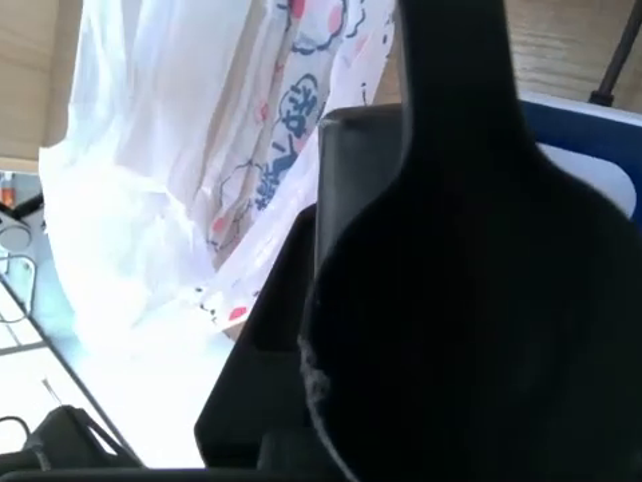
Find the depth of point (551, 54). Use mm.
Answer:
203 mm
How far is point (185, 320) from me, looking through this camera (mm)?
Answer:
265 mm
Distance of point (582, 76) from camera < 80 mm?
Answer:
No
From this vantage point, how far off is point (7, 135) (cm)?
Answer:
58.7 cm
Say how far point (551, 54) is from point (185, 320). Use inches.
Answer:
9.6 in
